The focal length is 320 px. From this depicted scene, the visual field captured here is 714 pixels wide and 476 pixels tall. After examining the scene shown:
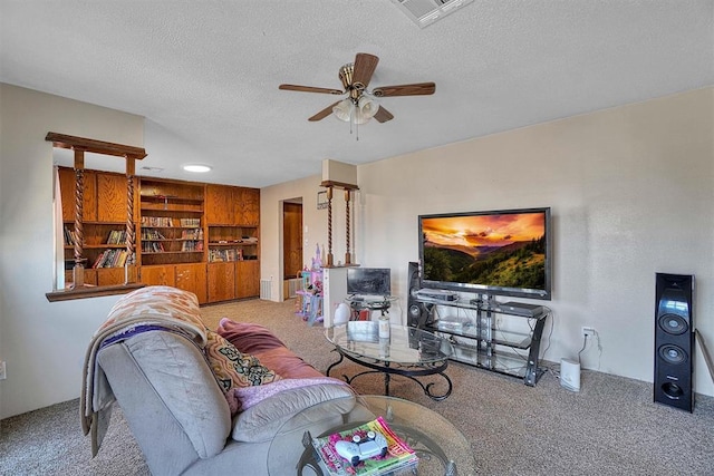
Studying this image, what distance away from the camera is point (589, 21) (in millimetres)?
1661

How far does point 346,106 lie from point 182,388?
1.74 meters

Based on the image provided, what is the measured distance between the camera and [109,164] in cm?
450

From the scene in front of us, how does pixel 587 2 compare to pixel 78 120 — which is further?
pixel 78 120

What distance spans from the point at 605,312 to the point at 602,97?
1783mm

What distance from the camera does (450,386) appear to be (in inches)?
97.2

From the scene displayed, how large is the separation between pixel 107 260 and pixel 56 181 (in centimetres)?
272

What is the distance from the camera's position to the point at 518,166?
325 centimetres

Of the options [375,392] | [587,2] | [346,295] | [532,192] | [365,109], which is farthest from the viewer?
[346,295]

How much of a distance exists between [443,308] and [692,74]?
2804 mm

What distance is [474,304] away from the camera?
3.11 metres

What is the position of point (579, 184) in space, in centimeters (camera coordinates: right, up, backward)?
(202, 49, -291)

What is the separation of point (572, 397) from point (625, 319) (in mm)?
851

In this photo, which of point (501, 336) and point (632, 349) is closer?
point (632, 349)

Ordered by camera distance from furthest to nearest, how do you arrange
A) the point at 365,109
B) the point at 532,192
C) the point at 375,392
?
the point at 532,192 > the point at 375,392 > the point at 365,109

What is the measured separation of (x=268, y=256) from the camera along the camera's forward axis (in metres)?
6.40

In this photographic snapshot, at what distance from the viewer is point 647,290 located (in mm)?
2584

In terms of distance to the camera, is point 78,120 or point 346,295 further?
point 346,295

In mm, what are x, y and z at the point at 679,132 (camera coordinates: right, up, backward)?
(2484, 815, -2465)

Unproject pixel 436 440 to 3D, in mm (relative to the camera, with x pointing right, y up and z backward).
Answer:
(342, -871, -1374)

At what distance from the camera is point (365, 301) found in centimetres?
383

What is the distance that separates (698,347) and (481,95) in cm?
252

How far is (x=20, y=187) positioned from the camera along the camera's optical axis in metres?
2.24
